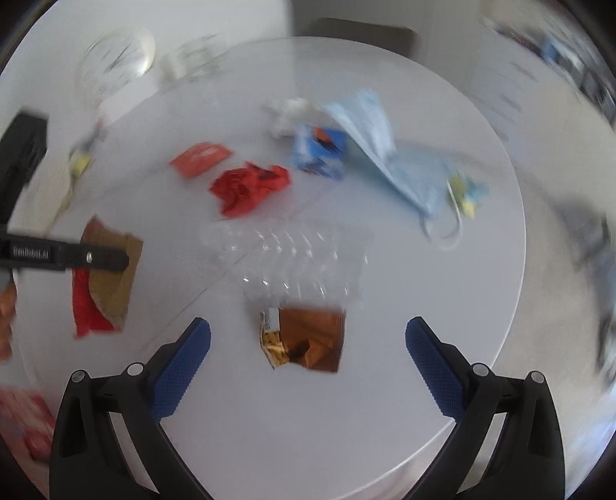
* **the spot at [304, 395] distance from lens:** 6.3 in
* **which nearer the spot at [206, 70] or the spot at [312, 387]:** The spot at [312, 387]
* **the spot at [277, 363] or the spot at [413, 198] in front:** The spot at [277, 363]
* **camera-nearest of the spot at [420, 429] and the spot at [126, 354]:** The spot at [420, 429]
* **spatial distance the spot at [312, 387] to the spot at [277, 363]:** 1.4 in
